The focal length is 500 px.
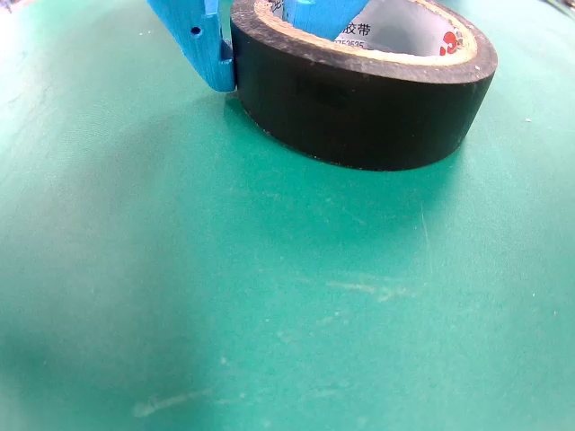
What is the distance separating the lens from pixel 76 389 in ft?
0.267

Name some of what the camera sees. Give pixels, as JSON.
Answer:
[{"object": "tape", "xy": [360, 99]}]
